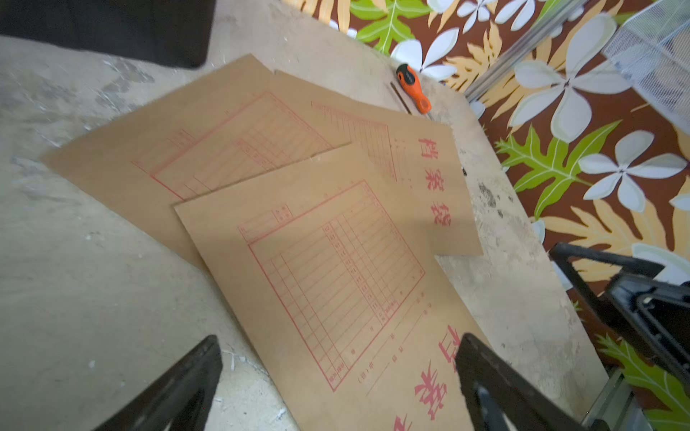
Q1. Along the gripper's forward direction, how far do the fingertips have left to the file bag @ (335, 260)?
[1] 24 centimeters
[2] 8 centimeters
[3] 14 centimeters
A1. [3]

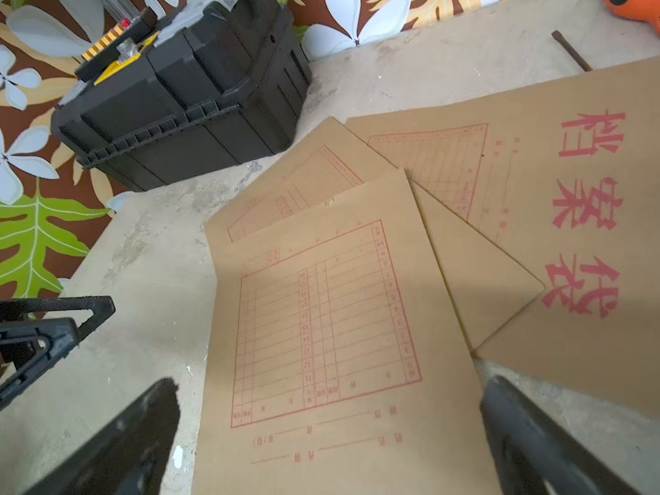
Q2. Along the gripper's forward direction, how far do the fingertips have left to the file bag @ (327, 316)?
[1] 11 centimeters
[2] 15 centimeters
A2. [2]

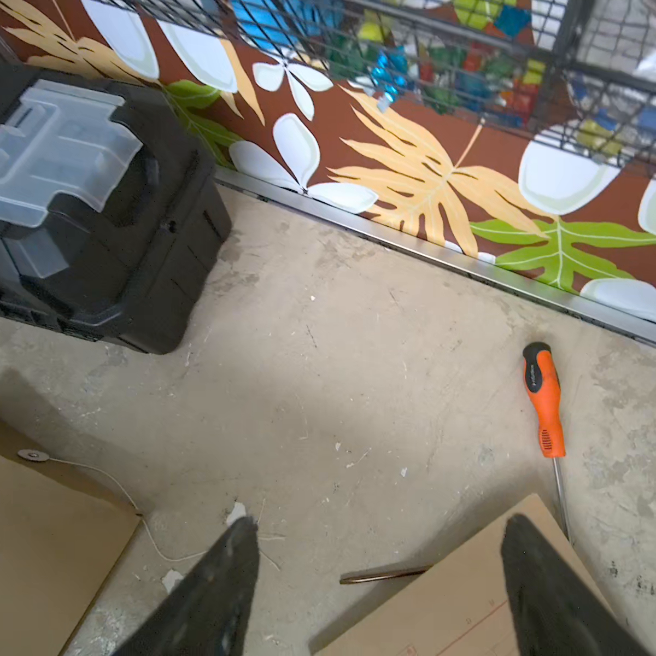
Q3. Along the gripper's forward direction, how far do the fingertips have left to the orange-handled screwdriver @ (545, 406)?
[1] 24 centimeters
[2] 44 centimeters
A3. [1]

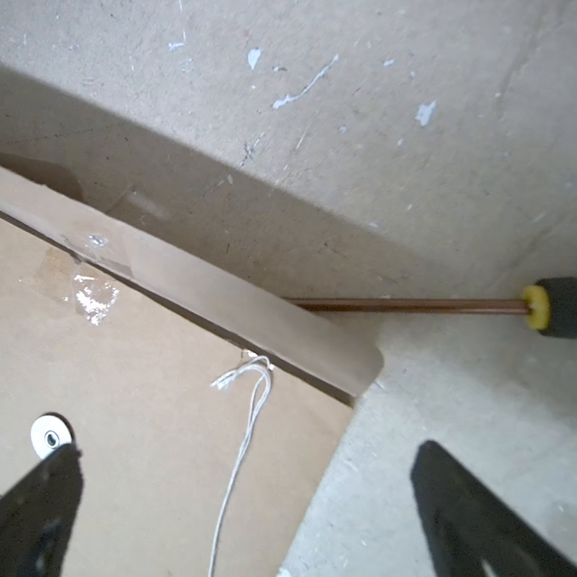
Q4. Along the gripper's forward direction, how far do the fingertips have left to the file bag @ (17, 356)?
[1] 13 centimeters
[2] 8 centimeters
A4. [2]

